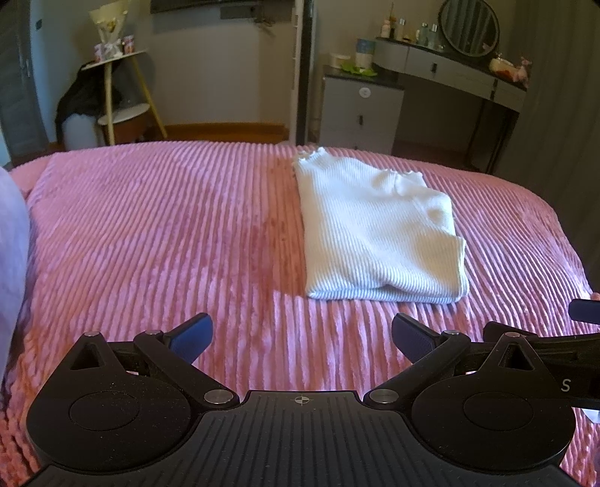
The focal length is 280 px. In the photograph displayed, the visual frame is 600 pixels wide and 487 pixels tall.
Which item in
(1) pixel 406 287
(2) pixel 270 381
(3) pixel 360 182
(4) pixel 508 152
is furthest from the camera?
(4) pixel 508 152

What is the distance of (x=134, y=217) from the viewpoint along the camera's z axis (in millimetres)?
370

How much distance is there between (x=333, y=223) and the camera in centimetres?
34.8

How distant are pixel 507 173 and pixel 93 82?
2.694 meters

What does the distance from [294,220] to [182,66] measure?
175.6 centimetres

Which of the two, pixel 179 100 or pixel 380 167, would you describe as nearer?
pixel 380 167

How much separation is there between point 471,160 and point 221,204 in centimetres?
196.3

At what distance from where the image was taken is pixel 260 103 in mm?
1681

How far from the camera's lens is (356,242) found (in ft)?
1.074

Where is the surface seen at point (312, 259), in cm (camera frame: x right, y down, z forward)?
(1.4, 1.4, 31.7)

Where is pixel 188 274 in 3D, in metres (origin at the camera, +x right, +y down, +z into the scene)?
(-0.128, 0.031, 0.308)

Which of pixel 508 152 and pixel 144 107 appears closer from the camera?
pixel 508 152

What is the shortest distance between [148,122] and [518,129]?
2.424 meters

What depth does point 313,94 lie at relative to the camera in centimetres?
138.5

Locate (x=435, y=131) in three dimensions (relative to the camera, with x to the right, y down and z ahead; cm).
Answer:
(93.3, -79.1, 164.2)

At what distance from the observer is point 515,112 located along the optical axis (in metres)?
1.123

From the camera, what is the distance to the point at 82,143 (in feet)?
4.711

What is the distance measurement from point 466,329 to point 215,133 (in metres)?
1.935

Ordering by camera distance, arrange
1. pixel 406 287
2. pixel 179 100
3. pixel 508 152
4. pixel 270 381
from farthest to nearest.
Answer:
pixel 179 100 → pixel 508 152 → pixel 406 287 → pixel 270 381

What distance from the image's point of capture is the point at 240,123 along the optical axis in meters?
1.778

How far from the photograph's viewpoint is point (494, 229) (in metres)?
0.402

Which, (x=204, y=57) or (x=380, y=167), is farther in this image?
(x=204, y=57)

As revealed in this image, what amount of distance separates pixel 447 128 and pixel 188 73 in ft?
5.855
